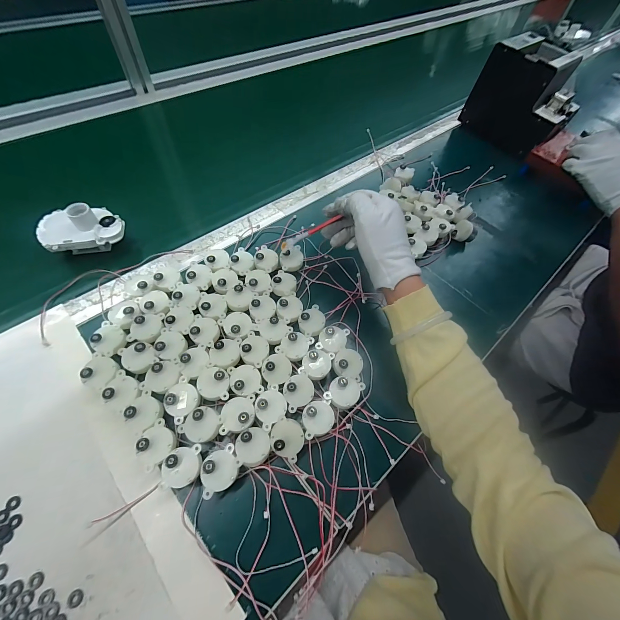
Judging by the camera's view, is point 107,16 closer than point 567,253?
No

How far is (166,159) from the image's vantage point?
0.755 meters

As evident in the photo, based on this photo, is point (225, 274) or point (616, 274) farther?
point (616, 274)

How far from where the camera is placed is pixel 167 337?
1.023 ft

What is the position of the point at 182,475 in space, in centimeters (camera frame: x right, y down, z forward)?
(-11.3, 14.7, 25.0)

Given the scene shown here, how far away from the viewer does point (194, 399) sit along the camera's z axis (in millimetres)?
282

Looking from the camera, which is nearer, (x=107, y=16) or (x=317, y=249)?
(x=317, y=249)

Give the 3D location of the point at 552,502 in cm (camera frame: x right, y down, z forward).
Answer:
(18.8, 14.9, 21.9)

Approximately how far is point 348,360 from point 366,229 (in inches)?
5.56

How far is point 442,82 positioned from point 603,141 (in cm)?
209.8

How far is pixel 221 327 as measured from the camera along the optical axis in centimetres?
32.4

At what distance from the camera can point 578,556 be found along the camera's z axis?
7.26 inches

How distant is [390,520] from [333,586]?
15.1cm

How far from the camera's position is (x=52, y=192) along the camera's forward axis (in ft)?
2.347

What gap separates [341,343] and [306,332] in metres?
0.042

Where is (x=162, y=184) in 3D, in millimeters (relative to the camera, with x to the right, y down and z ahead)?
(-412, -350, 787)

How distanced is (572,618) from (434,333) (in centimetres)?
20.1

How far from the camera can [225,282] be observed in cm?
35.1

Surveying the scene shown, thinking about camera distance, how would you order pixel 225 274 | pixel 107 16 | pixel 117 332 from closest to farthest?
pixel 117 332 < pixel 225 274 < pixel 107 16

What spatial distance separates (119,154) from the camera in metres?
0.670

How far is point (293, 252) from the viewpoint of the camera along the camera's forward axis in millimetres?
384

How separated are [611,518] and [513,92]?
125.5cm

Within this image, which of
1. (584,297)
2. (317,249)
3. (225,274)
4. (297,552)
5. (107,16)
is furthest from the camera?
(584,297)
